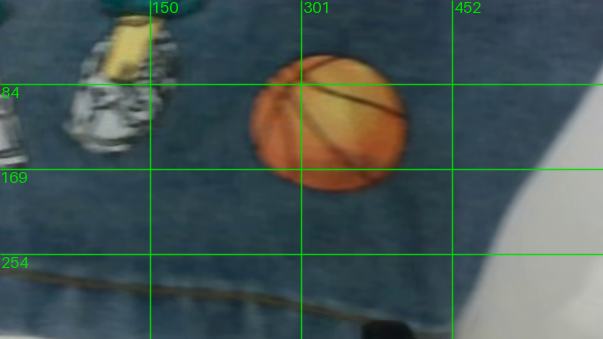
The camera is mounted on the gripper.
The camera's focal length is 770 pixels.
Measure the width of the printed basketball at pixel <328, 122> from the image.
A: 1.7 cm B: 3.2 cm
B: 3.2 cm
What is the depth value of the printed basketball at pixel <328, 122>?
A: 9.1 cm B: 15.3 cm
B: 15.3 cm
